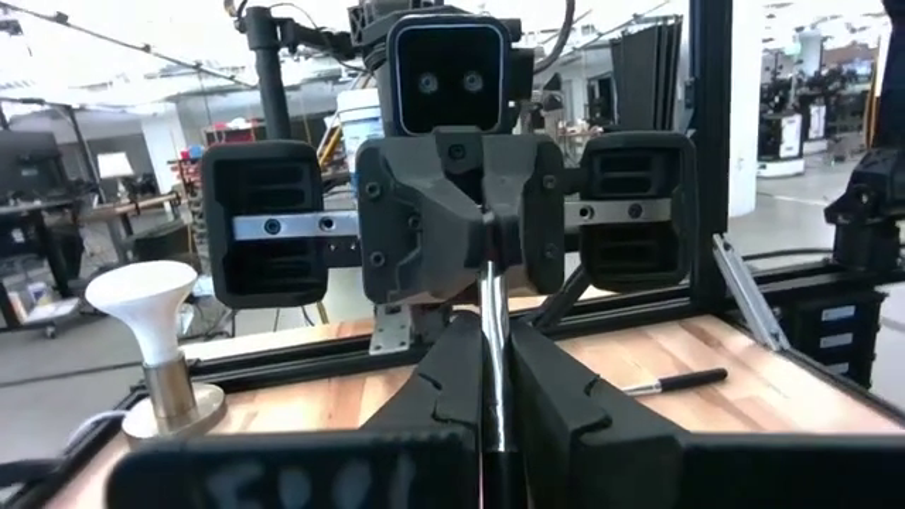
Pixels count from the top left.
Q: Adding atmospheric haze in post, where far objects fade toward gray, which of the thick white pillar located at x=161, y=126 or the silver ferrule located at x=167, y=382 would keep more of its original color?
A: The silver ferrule
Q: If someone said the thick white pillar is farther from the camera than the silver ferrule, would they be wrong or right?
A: Right
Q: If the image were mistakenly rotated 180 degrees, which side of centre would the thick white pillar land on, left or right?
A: Right
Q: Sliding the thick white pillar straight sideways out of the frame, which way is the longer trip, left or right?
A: Right
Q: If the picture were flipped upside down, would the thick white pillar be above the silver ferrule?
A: No
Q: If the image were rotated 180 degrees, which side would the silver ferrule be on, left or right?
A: Right
